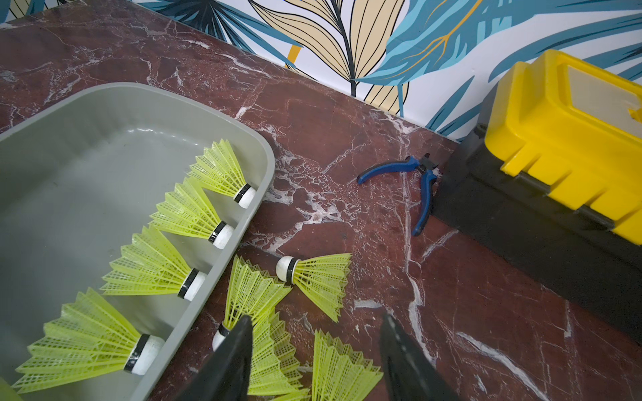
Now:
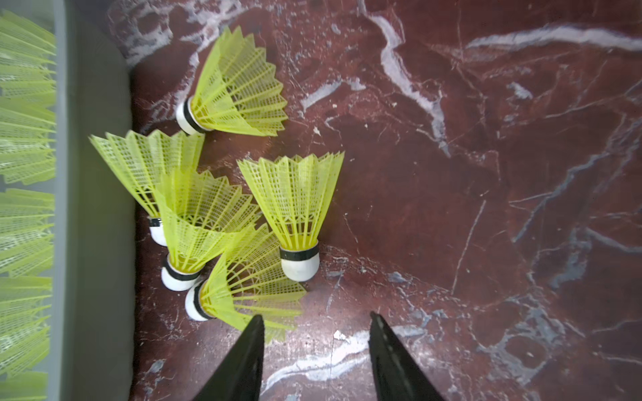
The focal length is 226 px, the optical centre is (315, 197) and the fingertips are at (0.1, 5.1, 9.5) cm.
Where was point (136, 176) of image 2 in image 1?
[239, 296]
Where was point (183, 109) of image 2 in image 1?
[289, 263]
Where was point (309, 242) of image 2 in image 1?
out of view
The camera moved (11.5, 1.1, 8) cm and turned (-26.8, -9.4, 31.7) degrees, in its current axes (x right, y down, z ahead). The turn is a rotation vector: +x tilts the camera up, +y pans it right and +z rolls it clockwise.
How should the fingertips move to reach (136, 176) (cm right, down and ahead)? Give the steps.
Match in image 1: (239, 296)
Lens distortion: small
Without the rotation = (239, 296) rotated by (26.8, 9.4, -31.7) degrees = (311, 200)
Shift in x = 311 − 136 = 175 px
Pixels from centre = 311 − 315 = -4 px
Depth = (focal length × move right − pixels from centre × move ahead) / shift = (226 × 11.5 − (-4) × 8) / 175 = (2599 − (-32)) / 175 = 2631 / 175 = 15.0 cm
Right of the camera = (x − centre x) × depth / focal length = (136 − 315) × 15.0 / 226 = -11.9 cm
Down from the camera = (y − centre y) × depth / focal length = (176 − 197) × 15.0 / 226 = -1.4 cm
From the fingertips = (right, down, depth) − fingertips = (-11.9, -1.4, 15.0) − (0.1, 5.1, 9.5) = (-12.0, -6.5, 5.5) cm
Between the fingers? no
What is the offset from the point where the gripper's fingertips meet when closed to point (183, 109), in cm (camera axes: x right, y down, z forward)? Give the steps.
Match in image 1: (289, 263)
Lens distortion: small
Without the rotation = (289, 263) rotated by (26.8, 9.4, -31.7) degrees = (334, 154)
Shift in x = 334 − 183 = 151 px
Pixels from centre = 334 − 315 = 19 px
Depth = (focal length × move right − pixels from centre × move ahead) / shift = (226 × 11.5 − 19 × 8) / 151 = (2599 − 152) / 151 = 2447 / 151 = 16.2 cm
Right of the camera ≈ -9.5 cm
Down from the camera ≈ -5.9 cm
From the fingertips = (right, down, depth) − fingertips = (-9.5, -5.9, 16.2) − (0.1, 5.1, 9.5) = (-9.6, -11.0, 6.7) cm
Between the fingers? no
